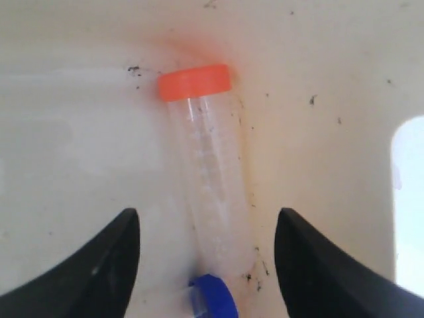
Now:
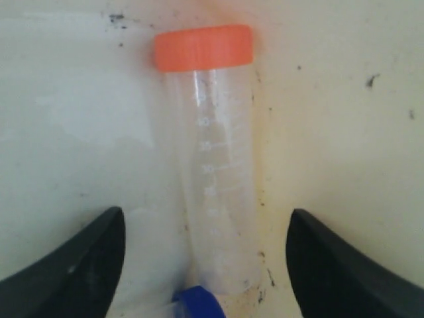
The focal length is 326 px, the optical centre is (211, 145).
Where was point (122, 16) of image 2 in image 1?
[138, 67]
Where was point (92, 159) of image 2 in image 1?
[118, 169]
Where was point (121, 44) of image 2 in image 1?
[138, 87]
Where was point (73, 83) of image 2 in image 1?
[105, 114]
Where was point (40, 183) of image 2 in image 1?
[81, 186]
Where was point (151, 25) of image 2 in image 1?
[158, 72]
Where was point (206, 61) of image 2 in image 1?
[195, 92]
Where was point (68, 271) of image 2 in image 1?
on the gripper
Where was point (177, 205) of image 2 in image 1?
[184, 206]
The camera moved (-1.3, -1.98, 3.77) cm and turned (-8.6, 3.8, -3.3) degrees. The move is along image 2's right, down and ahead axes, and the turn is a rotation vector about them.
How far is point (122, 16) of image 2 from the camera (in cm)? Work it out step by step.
Same point in image 1: (138, 67)
Lens distortion: small
With the camera's turn undone = (138, 67) rotated by (8.6, -3.8, 3.3) degrees = (117, 6)
Parallax in y = 6 - 16 = -10 px
Pixels from centre = 6 - 145 = -139 px
Depth = (focal length * move down - pixels from centre * move ahead) / parallax = (326 * (-1.98) - (-139) * 3.77) / (-10) = (-645.48 - (-524.03)) / (-10) = -121.45 / (-10) = 12.1 cm
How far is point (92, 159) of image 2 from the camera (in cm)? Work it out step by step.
Same point in image 1: (118, 169)
Lens distortion: small
With the camera's turn undone = (118, 169) rotated by (8.6, -3.8, 3.3) degrees = (94, 114)
Parallax in y = 114 - 159 = -45 px
Pixels from centre = 114 - 145 = -31 px
Depth = (focal length * move down - pixels from centre * move ahead) / parallax = (326 * (-1.98) - (-31) * 3.77) / (-45) = (-645.48 - (-116.87)) / (-45) = -528.61 / (-45) = 11.7 cm
